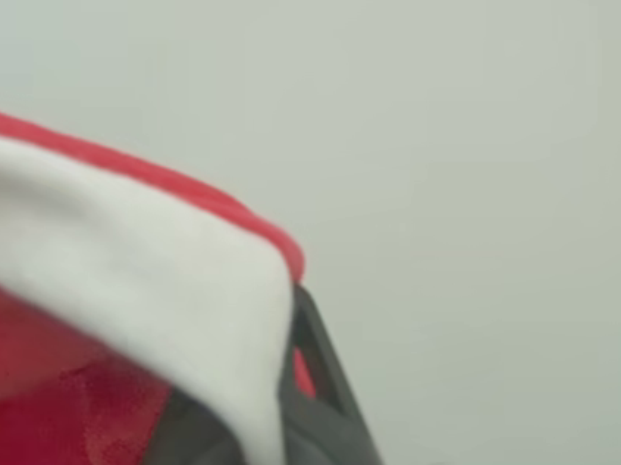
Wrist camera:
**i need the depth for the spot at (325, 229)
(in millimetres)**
559 millimetres.

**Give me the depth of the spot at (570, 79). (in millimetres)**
442 millimetres.

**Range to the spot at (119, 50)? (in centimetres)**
61.6 centimetres.

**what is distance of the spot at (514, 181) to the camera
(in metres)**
0.475 metres.

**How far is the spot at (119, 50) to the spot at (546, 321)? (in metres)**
0.401 metres.

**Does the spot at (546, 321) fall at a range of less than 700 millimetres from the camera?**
Yep.

